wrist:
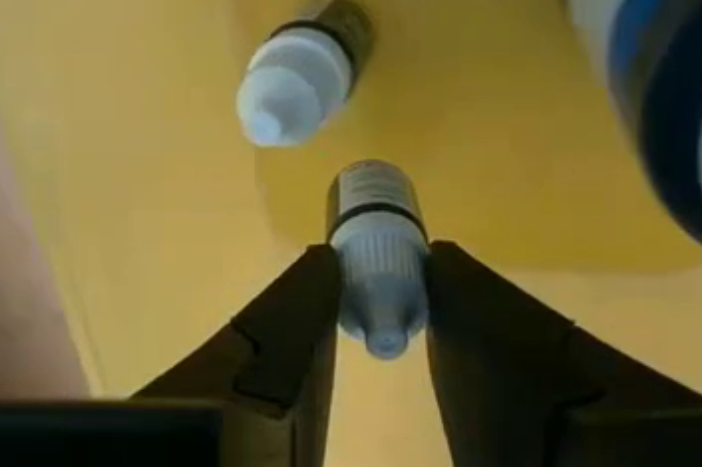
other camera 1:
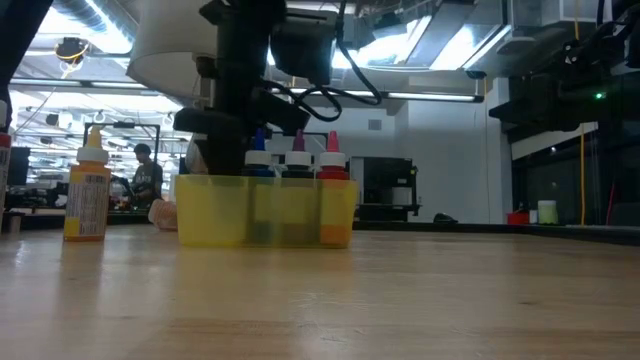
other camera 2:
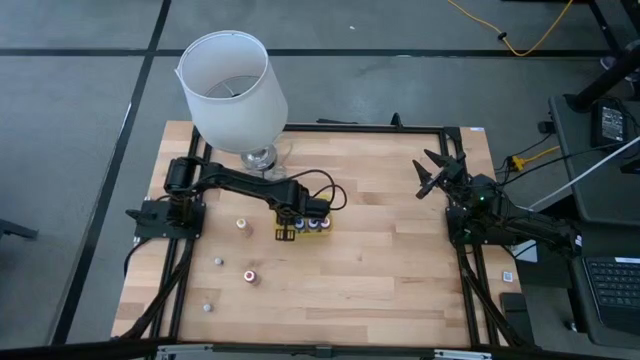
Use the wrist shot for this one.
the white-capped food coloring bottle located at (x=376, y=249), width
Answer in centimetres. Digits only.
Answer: 1.3
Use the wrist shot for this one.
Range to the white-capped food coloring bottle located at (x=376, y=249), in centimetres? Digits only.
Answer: 10.0
